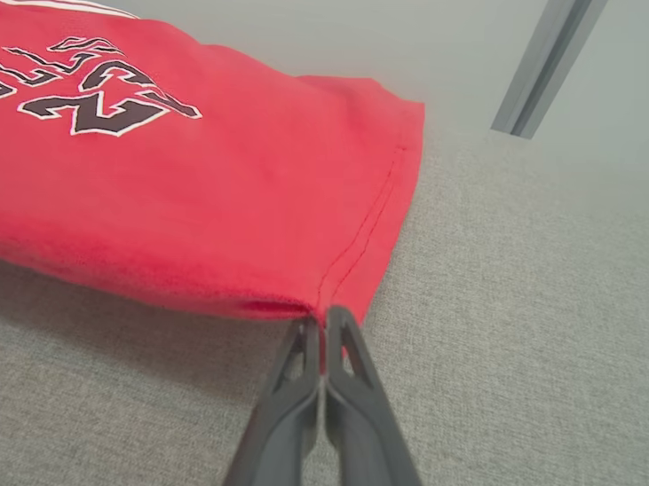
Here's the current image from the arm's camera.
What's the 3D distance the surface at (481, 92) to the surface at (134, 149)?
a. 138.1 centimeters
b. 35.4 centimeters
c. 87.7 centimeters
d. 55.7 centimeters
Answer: d
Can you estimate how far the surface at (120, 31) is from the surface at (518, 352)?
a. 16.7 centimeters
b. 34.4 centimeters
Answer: b
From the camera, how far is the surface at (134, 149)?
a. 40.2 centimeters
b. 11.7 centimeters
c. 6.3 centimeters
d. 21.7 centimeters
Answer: d
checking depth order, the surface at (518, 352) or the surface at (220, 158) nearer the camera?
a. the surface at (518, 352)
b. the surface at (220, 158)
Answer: a
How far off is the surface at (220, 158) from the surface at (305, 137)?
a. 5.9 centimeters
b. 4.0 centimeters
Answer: a
